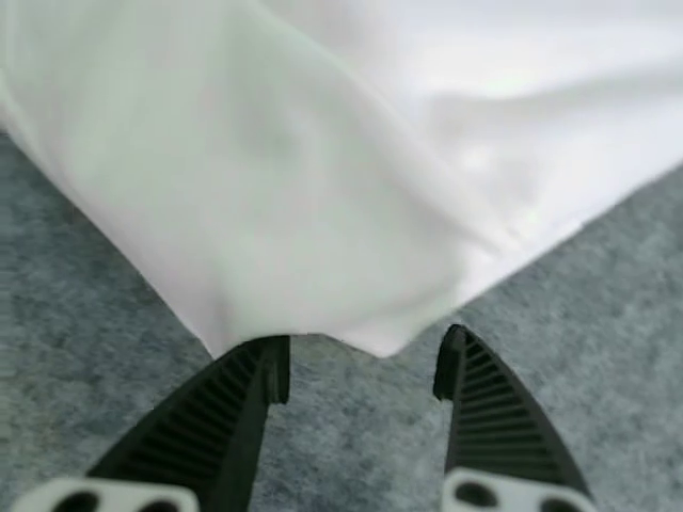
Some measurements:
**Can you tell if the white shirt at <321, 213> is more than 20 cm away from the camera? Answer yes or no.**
No.

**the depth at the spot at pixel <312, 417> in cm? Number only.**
15.3

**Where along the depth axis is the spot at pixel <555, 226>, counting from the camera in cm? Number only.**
13.5

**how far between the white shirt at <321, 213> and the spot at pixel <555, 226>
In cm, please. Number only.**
6.5

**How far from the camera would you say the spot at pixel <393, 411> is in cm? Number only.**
15.1

